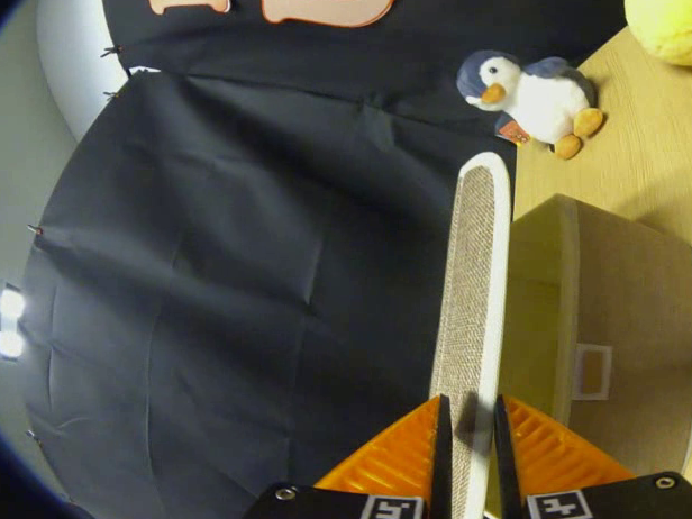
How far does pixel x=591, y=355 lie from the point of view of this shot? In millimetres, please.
Depth: 174 mm.
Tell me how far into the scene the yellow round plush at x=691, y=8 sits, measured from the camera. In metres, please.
Estimated at 0.142 m.
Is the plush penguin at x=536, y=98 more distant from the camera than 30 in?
no
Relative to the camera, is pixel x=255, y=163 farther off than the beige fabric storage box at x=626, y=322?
yes
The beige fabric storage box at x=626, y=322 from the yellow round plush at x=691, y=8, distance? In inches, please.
Straight line: 13.8 in.
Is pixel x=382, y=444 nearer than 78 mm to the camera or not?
no
